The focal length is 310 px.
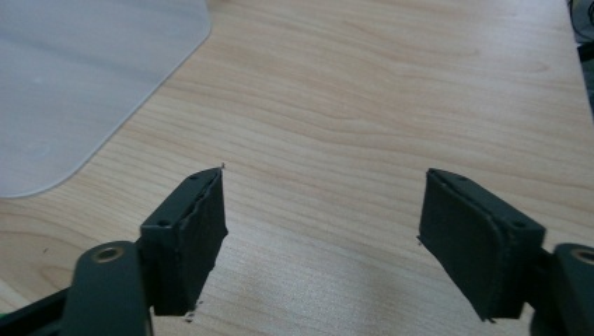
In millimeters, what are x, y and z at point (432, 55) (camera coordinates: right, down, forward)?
(94, -78, 209)

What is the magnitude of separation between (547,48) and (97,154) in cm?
29.8

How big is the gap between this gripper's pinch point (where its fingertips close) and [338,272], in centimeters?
4.0

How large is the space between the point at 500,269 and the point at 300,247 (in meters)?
0.079

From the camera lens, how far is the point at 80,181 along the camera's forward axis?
5.93 inches

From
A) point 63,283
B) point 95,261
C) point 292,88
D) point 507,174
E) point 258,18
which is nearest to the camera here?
point 95,261

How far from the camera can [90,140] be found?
6.51 inches

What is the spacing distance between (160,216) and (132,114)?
0.440ft

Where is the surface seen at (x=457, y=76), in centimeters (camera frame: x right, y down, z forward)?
(10.4, -5.9, 19.6)

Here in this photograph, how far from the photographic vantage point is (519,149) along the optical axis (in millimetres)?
162

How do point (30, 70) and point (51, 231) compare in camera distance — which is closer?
point (51, 231)

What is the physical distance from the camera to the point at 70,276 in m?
0.124

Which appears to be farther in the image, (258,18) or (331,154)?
(258,18)

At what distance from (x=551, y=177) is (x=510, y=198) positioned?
1.10 inches

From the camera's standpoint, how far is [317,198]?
0.476ft

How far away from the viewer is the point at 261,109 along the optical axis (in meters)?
0.178

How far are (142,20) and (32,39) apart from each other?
75mm

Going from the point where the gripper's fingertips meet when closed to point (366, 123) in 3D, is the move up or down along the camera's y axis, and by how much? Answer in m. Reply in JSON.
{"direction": "up", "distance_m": 0.031}

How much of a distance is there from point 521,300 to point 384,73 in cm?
15.8

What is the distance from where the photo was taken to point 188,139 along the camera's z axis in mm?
165

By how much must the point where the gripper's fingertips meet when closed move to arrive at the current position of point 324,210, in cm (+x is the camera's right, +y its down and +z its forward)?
(0.4, 1.3, 2.9)

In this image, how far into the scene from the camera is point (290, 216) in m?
0.140

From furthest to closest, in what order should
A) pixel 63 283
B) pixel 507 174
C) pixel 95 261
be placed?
pixel 507 174, pixel 63 283, pixel 95 261

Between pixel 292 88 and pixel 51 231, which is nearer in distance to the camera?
pixel 51 231

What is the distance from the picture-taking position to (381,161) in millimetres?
157

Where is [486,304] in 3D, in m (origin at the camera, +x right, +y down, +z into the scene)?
(0.044, 0.032, 0.070)

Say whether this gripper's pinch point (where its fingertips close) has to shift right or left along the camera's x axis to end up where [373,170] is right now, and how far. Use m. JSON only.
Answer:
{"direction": "right", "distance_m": 0.030}
